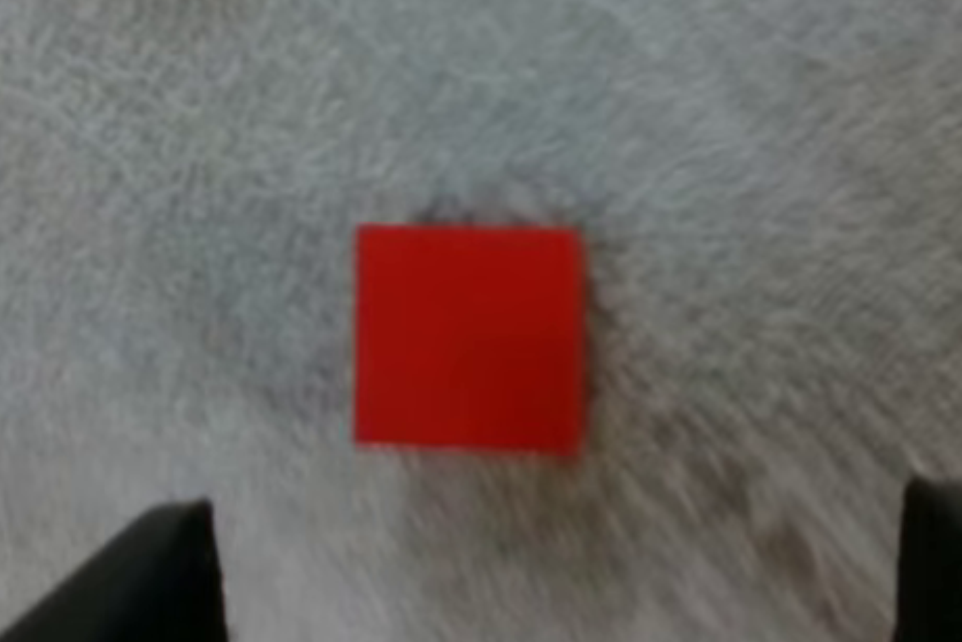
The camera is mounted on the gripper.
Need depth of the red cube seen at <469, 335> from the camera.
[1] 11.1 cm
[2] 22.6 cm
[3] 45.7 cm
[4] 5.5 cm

2

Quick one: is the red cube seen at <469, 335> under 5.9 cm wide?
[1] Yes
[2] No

1

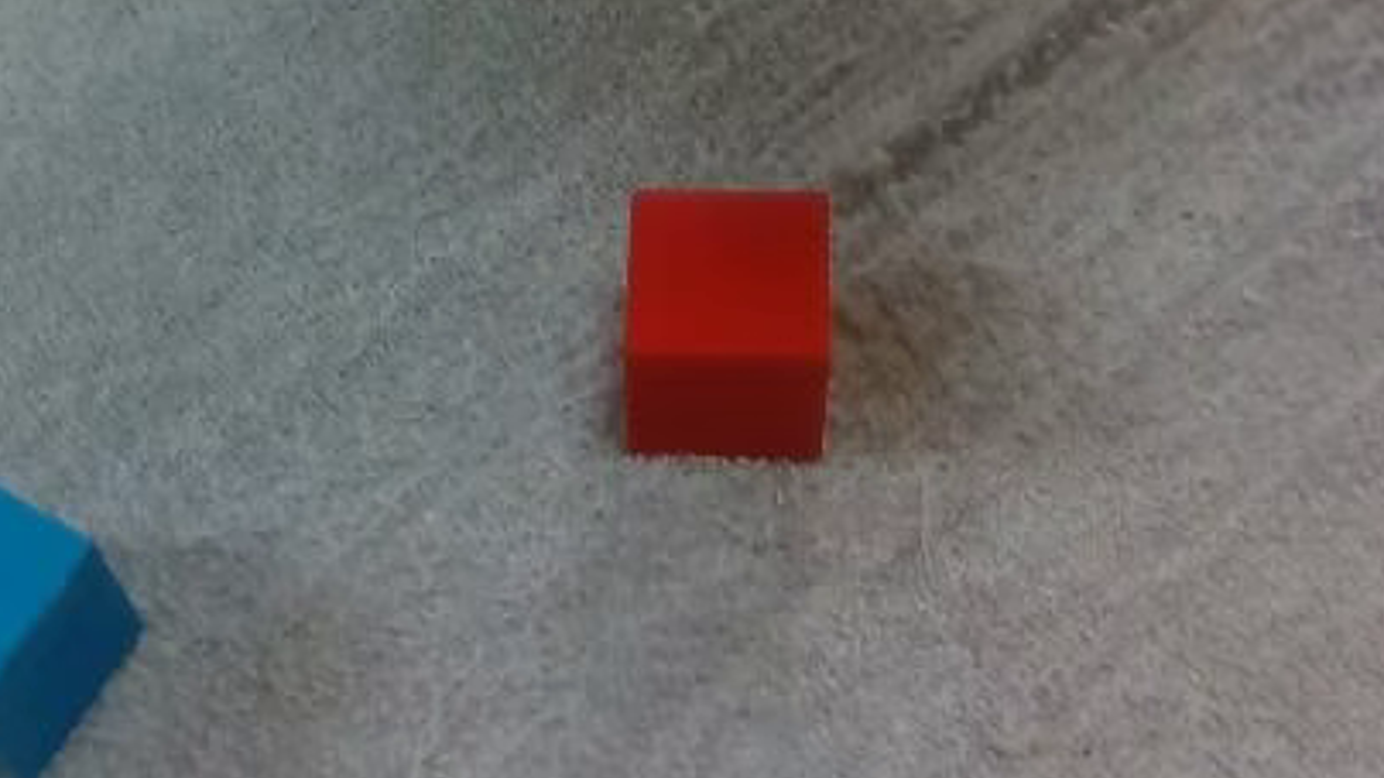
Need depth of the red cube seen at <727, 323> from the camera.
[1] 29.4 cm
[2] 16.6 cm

1

